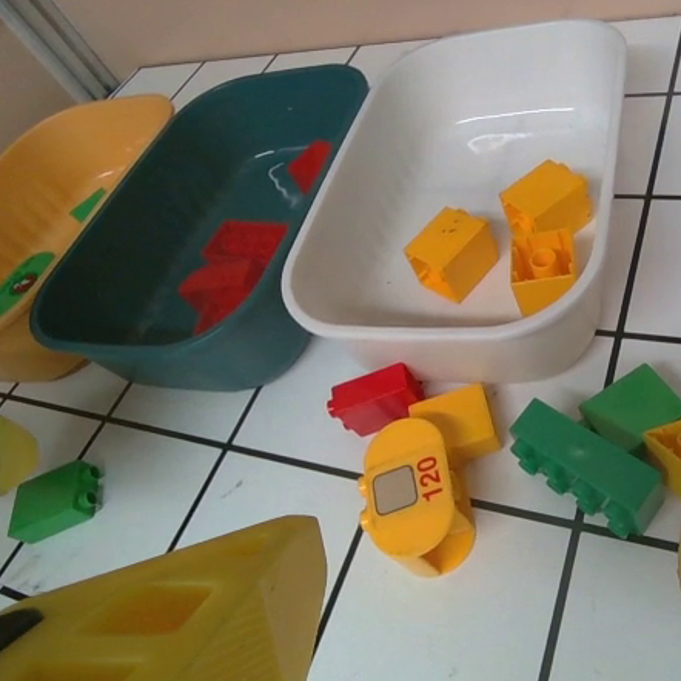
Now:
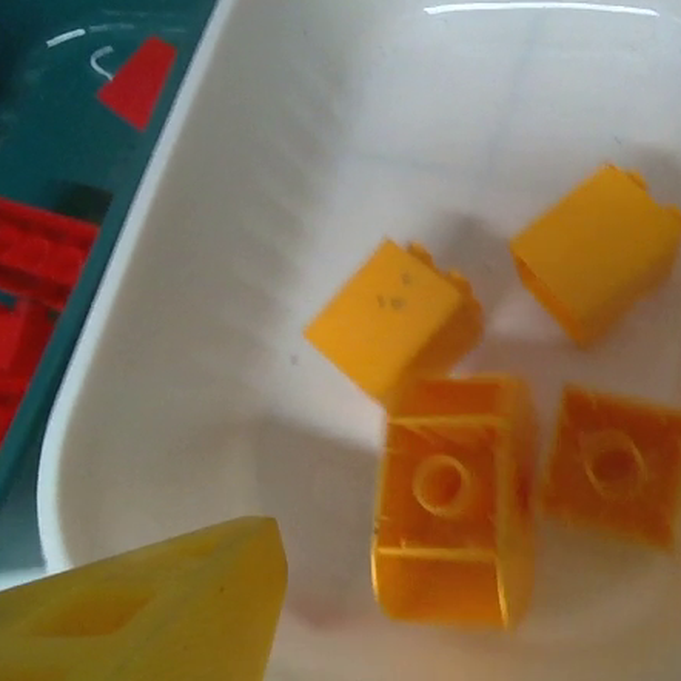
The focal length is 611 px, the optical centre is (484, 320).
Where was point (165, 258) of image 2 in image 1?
[334, 209]
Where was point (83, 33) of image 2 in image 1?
[273, 152]
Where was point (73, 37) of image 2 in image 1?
[268, 154]
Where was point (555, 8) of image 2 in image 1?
[527, 114]
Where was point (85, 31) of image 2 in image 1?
[274, 151]
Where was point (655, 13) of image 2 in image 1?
[575, 108]
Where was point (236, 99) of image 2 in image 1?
[366, 150]
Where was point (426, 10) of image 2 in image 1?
[458, 121]
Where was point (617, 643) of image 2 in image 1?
[564, 376]
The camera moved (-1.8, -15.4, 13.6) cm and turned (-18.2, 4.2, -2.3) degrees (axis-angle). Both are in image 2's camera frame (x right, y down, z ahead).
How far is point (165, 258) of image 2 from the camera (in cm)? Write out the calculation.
Match in image 1: (334, 209)
Lens distortion: small
Corrected for the turn = (334, 209) rotated by (18.2, -4.2, 2.3) degrees = (273, -25)
Disparity in y = -25 - 258 = -283 px
Pixels from centre = -25 - 320 = -345 px
Depth = (focal length * move down - pixels from centre * move ahead) / disparity = (611 * (-15.4) - (-345) * 13.6) / (-283) = (-9409.4 - (-4692)) / (-283) = -4717.4 / (-283) = 16.7 cm
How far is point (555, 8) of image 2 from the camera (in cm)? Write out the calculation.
Match in image 1: (527, 114)
Lens distortion: small
Corrected for the turn = (527, 114) rotated by (18.2, -4.2, 2.3) degrees = (500, -135)
Disparity in y = -135 - 8 = -143 px
Pixels from centre = -135 - 320 = -455 px
Depth = (focal length * move down - pixels from centre * move ahead) / disparity = (611 * (-15.4) - (-455) * 13.6) / (-143) = (-9409.4 - (-6188)) / (-143) = -3221.4 / (-143) = 22.5 cm
